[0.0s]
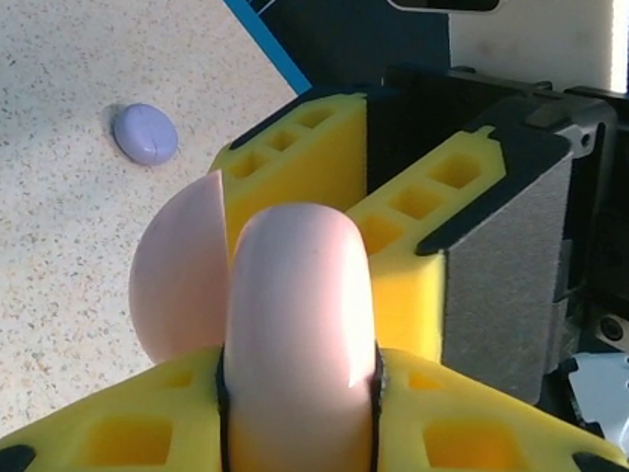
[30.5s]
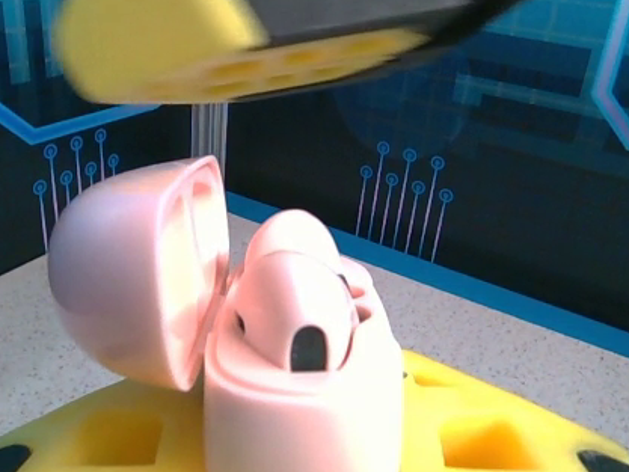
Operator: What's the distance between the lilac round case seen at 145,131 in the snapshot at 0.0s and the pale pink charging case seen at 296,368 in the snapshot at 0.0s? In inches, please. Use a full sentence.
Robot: The estimated distance from the pale pink charging case seen at 296,368 in the snapshot at 0.0s to the lilac round case seen at 145,131 in the snapshot at 0.0s is 14.7 in.
